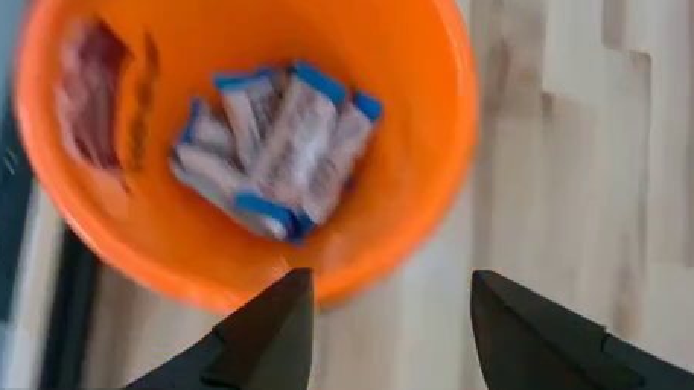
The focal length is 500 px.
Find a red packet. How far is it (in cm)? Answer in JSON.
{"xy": [95, 86], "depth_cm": 20.2}
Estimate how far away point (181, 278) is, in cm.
16.9
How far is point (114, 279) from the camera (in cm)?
29.0
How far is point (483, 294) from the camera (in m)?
0.099
